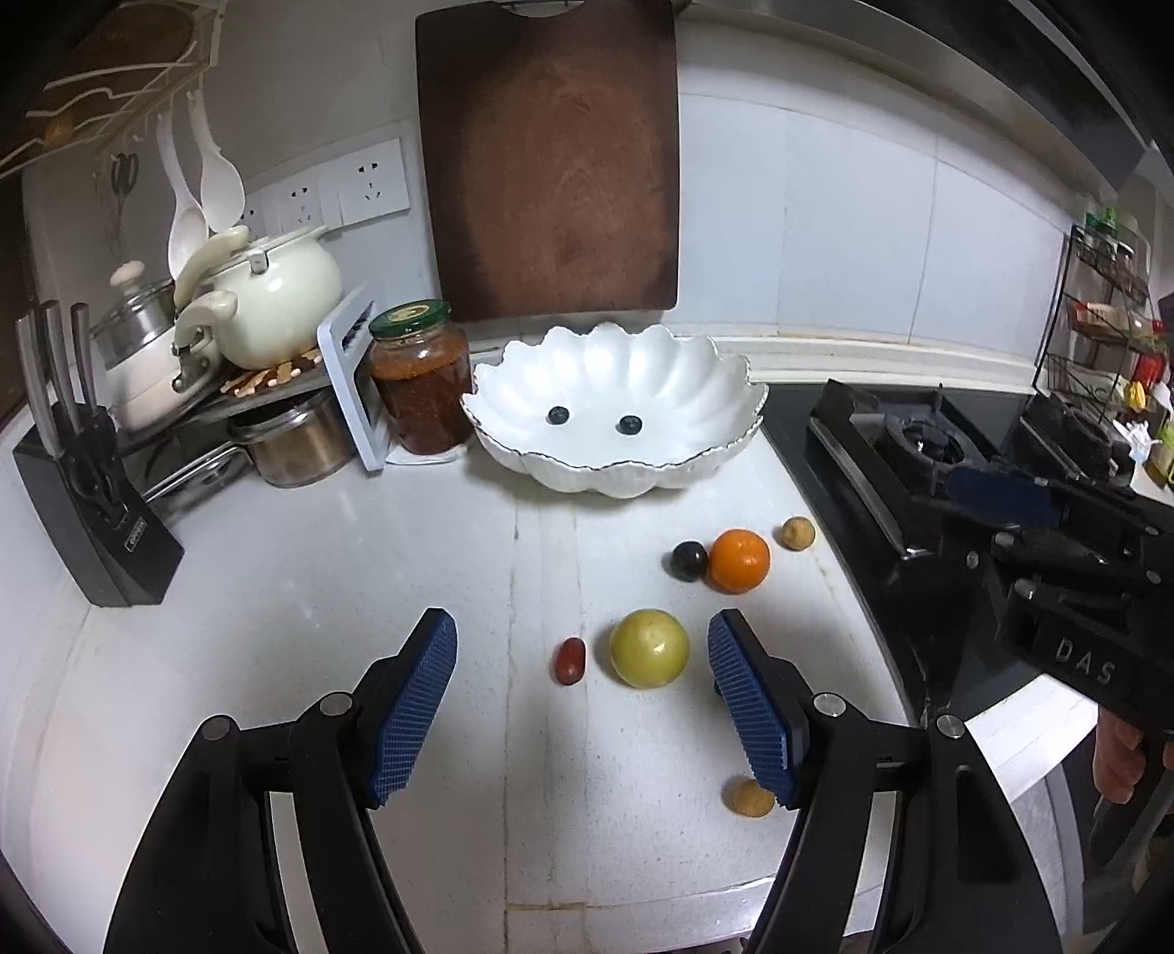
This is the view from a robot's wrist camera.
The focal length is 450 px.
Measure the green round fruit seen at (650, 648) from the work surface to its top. approximately 4.4 cm
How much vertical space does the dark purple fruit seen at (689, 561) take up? approximately 2.5 cm
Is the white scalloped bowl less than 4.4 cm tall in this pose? no
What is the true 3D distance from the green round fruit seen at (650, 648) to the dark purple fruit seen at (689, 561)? approximately 8.7 cm
